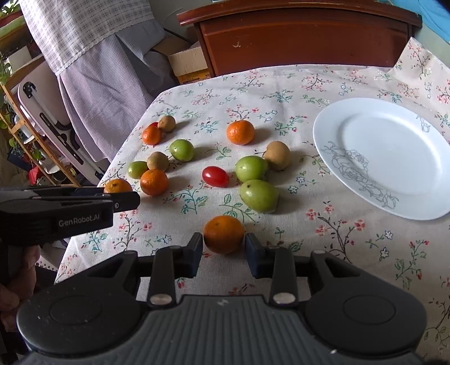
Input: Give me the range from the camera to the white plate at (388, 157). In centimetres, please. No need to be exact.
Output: 18 cm
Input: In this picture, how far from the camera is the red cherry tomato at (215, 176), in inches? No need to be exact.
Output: 8 in
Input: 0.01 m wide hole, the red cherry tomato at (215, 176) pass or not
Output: no
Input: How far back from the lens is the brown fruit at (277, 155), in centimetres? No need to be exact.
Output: 20 cm
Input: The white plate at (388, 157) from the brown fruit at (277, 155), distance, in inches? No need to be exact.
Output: 5 in
